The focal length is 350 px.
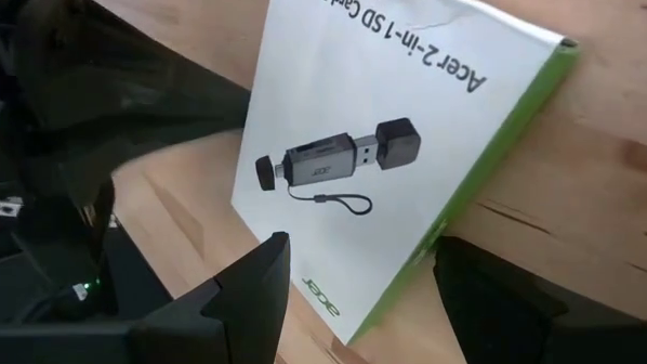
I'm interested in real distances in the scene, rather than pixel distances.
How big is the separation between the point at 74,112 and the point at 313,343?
0.484 ft

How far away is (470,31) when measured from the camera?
0.076 m

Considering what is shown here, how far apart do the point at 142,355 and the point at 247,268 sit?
4.3 centimetres

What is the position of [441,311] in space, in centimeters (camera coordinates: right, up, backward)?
(4.0, -4.3, -11.5)

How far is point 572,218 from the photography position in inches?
3.15

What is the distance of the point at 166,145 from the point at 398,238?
0.343ft

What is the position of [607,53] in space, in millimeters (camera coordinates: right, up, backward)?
(57, 26, -68)

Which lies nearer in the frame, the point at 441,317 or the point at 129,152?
the point at 441,317

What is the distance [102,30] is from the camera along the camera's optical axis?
121 mm

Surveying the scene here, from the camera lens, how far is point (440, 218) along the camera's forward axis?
0.097 metres

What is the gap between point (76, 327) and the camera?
0.117ft

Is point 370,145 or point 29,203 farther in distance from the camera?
point 29,203

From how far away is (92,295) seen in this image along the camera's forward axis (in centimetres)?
61.0

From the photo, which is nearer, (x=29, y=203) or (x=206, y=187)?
(x=29, y=203)

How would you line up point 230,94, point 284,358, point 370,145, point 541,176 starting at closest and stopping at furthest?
1. point 541,176
2. point 370,145
3. point 230,94
4. point 284,358

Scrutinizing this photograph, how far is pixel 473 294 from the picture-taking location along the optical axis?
3.15 inches

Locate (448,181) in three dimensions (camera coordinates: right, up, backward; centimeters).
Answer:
(3.2, 0.0, -9.0)

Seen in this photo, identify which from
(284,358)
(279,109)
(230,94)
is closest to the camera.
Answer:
(279,109)

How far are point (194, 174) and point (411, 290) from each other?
16.9cm

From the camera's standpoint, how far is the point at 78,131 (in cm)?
13.1

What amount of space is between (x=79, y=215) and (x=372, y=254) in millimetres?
128

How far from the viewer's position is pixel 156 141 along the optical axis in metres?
0.146

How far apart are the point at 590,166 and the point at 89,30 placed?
15.1 centimetres
